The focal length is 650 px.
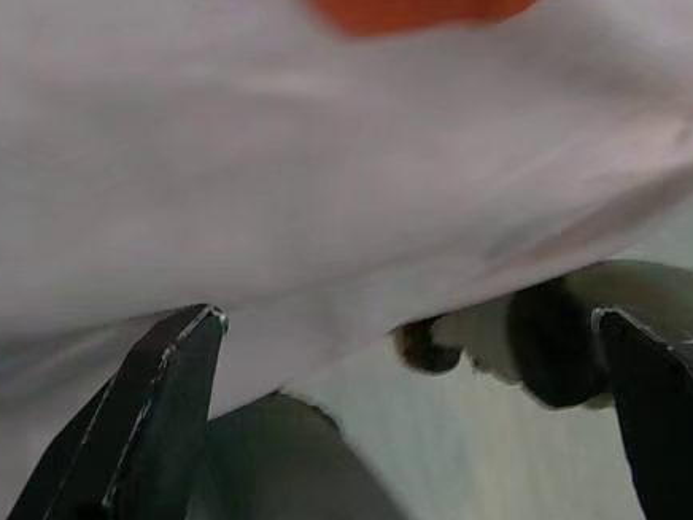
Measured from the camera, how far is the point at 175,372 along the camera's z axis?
0.09 metres

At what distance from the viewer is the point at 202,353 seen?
0.329 feet

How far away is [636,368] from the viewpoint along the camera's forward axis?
0.10 meters

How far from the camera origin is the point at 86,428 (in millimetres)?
77

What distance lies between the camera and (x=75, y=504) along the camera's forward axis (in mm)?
69

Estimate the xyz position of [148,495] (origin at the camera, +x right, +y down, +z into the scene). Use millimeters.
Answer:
(-23, 28, 78)

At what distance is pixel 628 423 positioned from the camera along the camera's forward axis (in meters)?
0.10

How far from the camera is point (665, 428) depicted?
88 mm

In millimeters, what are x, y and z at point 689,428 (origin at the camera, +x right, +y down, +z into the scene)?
(44, 22, 83)

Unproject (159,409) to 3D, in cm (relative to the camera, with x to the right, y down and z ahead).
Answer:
(-2.3, 1.8, 8.2)

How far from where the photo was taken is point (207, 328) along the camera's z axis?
0.10m

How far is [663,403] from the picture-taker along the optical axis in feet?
0.29

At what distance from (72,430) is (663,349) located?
0.08 metres
